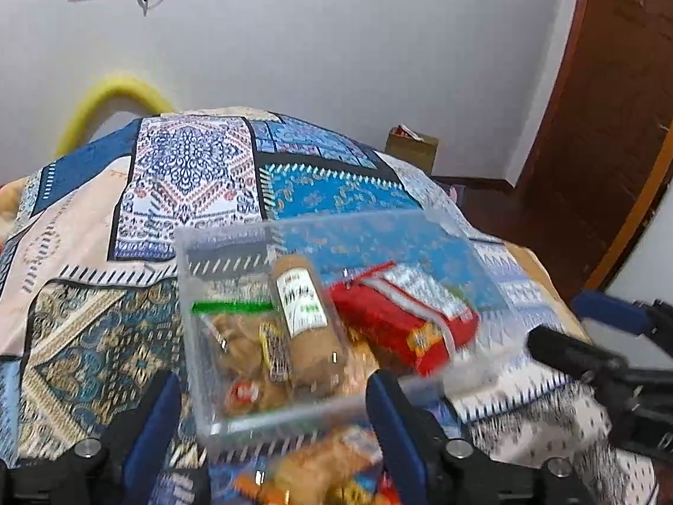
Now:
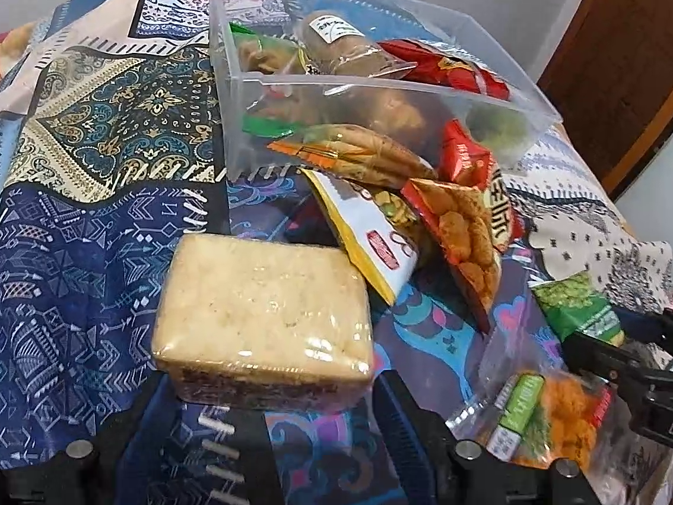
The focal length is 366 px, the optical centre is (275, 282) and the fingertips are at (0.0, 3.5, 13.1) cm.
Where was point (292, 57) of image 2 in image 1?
[256, 355]
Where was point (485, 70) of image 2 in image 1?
[454, 317]
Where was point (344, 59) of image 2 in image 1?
[303, 369]
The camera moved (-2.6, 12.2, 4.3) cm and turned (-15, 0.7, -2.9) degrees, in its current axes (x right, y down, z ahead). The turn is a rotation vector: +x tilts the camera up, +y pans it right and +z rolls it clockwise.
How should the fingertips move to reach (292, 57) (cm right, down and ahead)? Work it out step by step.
In image 1: (256, 355)
Lens distortion: too large to triangulate
Estimated depth ≈ 19.7 cm
Right of the camera ≈ 1.1 cm
Down from the camera ≈ -14.0 cm
Offset = (right, down, depth) - fingertips = (1.1, -14.0, 19.7) - (0.0, 3.5, 13.1) = (1.1, -17.5, 6.6) cm
Between the fingers? no
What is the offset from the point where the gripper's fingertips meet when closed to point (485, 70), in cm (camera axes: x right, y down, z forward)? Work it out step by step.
In image 1: (454, 317)
Lens distortion: too large to triangulate
Estimated depth ≈ 19.2 cm
Right of the camera ≈ 14.6 cm
Down from the camera ≈ -14.8 cm
Offset = (right, down, depth) - fingertips = (14.6, -14.8, 19.2) - (0.0, 3.5, 13.1) = (14.6, -18.3, 6.1) cm
Between the fingers? no
